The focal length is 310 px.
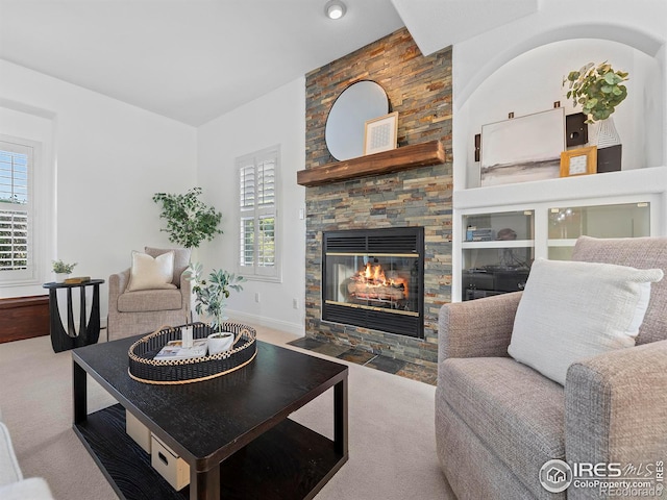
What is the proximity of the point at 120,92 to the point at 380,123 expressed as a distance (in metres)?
3.24

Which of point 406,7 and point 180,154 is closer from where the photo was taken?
point 406,7

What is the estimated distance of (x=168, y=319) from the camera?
3004 mm

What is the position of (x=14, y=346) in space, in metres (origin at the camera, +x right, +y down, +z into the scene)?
(-3.04, 0.92, 2.95)

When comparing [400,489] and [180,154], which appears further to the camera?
[180,154]

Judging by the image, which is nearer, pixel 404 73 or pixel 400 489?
pixel 400 489

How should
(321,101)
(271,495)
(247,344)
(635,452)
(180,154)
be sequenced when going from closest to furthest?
(635,452), (271,495), (247,344), (321,101), (180,154)

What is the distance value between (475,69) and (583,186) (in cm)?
113

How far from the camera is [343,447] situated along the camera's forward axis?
129 cm

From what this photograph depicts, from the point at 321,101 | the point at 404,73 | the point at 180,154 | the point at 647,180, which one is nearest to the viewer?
the point at 647,180

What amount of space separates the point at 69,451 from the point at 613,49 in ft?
12.6

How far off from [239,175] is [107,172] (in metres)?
1.57

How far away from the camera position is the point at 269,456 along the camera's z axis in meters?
1.26

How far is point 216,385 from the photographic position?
1.16m

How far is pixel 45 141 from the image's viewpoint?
143 inches

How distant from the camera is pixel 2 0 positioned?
7.90 ft

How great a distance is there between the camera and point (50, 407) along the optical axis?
1.77 meters

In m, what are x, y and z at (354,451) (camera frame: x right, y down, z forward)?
(0.10, 0.91, 1.40)

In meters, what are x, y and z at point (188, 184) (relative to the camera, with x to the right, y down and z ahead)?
(-2.18, -0.98, 4.65)

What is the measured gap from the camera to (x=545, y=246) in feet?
6.90

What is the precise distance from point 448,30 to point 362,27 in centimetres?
76

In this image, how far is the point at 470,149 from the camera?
257 cm

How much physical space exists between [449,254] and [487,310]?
1177 millimetres
